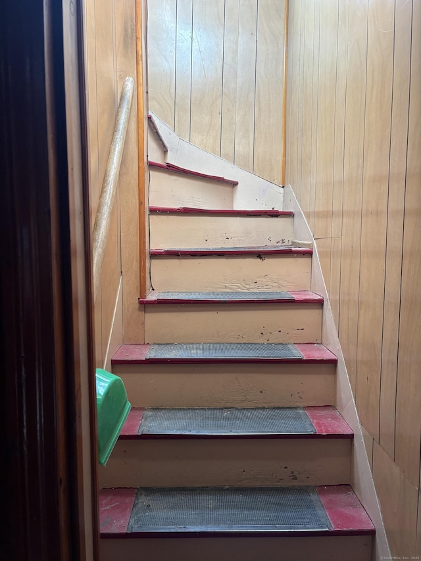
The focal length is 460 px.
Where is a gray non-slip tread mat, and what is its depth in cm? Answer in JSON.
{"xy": [228, 510], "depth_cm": 154.1}
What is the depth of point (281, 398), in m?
1.83
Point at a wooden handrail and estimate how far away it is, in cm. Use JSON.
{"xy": [110, 181], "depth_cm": 167.8}
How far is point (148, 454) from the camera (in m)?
1.65
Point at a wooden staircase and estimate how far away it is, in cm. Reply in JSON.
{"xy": [228, 396], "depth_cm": 183.2}
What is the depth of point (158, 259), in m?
2.20
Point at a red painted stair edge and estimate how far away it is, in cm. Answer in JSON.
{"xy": [328, 494], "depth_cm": 161.9}
